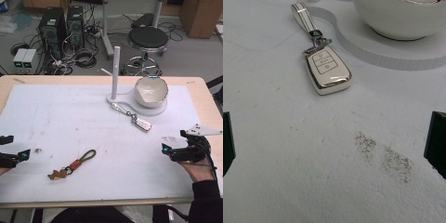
Question: camera to the bowl seen at <412, 14> distance pls
[metres] Leave out the unit.
Answer: 0.21

Question: camera to the mat seen at <355, 31> distance pls
[metres] Leave out the unit.
Answer: 0.27

Question: camera to the fob seen at <326, 70> distance pls
[metres] Leave out the unit.
Answer: 0.21

Question: camera to pixel <314, 99> distance pls
[metres] Leave out the unit.
Answer: 0.21

Question: camera to pixel <229, 59> distance pls
[metres] Leave out the unit.
Answer: 0.24

Question: camera to pixel <416, 123> distance pls
[metres] Leave out the unit.
Answer: 0.20

Question: Range to pixel <387, 165> (metres)? Leave out the unit.
Answer: 0.17

Question: Where along the depth axis is pixel <391, 95>, counting from the camera (metres)? Leave out the unit.
Answer: 0.22

